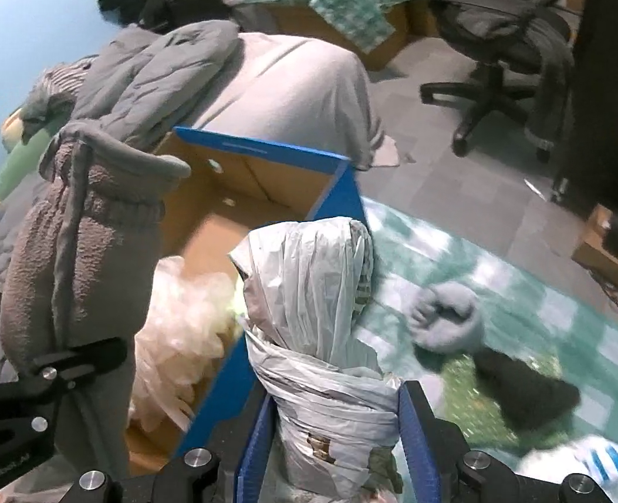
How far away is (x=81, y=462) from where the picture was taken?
0.132 metres

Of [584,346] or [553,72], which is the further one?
[553,72]

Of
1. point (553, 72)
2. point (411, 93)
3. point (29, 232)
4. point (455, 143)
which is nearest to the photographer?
point (29, 232)

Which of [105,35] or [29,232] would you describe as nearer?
[29,232]

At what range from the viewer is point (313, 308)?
0.097 m

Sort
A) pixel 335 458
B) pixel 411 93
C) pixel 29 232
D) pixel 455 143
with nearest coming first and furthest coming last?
pixel 335 458 → pixel 29 232 → pixel 455 143 → pixel 411 93

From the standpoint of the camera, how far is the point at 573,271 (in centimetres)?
86.3

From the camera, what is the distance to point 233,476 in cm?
6.6

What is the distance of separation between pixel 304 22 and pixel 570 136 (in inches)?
49.72

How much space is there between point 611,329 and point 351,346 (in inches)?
10.75

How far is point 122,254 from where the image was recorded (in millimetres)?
130

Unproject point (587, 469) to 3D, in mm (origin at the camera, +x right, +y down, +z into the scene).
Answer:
(184, 138, 153)

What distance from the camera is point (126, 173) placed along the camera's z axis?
119mm

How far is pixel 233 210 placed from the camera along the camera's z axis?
412mm

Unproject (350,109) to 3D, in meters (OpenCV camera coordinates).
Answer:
(0.124, -0.452, 1.085)

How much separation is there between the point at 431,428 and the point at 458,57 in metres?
1.844

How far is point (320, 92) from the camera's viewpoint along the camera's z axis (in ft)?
3.207

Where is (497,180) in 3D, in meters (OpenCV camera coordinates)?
(0.620, -0.255, 1.084)

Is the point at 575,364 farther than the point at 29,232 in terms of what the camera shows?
Yes

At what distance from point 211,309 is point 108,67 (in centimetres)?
117.8

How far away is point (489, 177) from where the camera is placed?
1.098m

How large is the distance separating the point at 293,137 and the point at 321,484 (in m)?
0.961

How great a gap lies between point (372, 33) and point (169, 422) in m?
1.486
